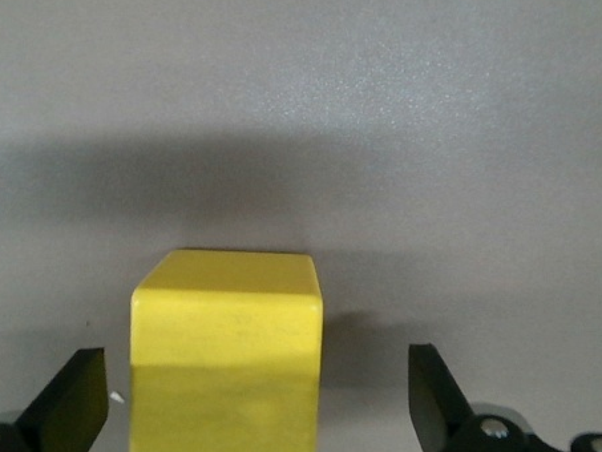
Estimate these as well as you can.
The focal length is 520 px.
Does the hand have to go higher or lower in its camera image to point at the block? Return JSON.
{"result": "up"}
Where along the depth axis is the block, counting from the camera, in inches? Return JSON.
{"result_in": 5.4}
